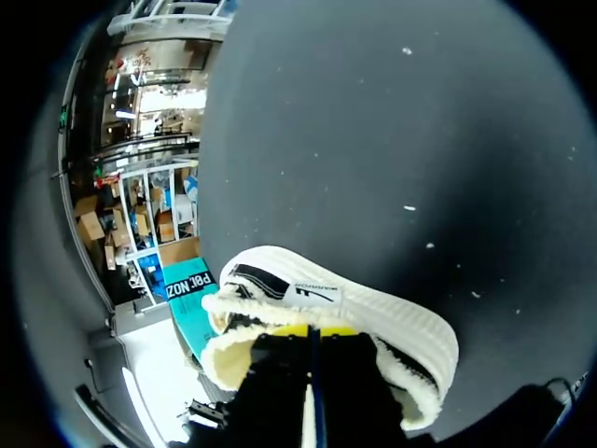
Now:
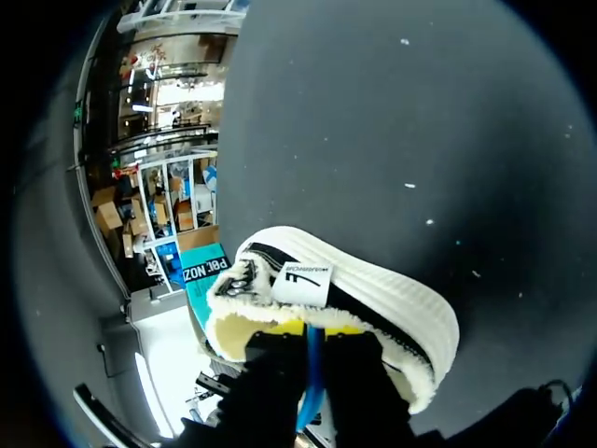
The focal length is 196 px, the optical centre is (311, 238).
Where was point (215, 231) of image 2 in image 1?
[196, 243]
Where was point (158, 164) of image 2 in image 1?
[139, 174]
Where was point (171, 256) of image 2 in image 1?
[153, 268]
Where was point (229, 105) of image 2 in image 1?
[212, 112]
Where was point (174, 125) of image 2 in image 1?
[156, 133]
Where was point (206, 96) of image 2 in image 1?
[188, 104]
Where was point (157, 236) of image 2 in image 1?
[139, 248]
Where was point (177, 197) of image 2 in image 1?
[158, 207]
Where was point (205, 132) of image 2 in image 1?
[186, 140]
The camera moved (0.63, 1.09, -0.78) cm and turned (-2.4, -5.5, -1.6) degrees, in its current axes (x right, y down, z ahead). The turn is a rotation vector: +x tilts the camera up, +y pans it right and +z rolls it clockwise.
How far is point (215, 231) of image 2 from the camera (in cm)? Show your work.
Same point in image 1: (196, 243)
Lens distortion: too large to triangulate
Depth by eye ≈ 206.0 cm
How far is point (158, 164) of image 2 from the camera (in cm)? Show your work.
Same point in image 1: (139, 174)
Lens distortion: too large to triangulate
Depth by eye ≈ 168.1 cm
